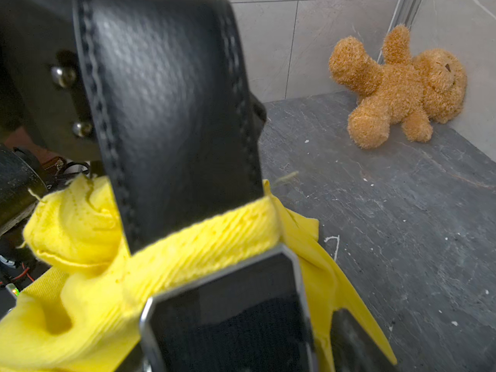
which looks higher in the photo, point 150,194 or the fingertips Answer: point 150,194
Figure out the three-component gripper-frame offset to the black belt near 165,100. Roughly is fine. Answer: left 21 mm / up 76 mm / back 6 mm
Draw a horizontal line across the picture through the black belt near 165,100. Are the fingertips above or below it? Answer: below
